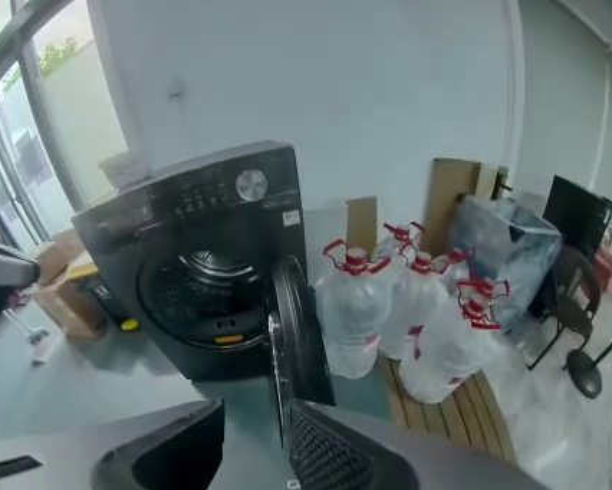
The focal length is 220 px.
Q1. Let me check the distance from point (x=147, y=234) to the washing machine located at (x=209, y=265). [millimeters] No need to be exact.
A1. 191 millimetres

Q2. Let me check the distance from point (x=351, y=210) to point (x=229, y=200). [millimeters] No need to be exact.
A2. 941 millimetres

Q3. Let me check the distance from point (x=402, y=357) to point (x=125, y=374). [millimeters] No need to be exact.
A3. 1429 millimetres

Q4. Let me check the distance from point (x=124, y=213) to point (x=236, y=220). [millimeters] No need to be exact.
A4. 267 millimetres

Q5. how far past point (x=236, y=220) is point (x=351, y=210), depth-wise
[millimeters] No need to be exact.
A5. 813 millimetres

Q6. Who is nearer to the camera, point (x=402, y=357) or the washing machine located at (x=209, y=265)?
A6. the washing machine located at (x=209, y=265)

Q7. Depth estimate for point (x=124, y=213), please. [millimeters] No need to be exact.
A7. 392 millimetres

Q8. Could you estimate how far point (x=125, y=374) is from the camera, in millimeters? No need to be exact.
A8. 753 millimetres

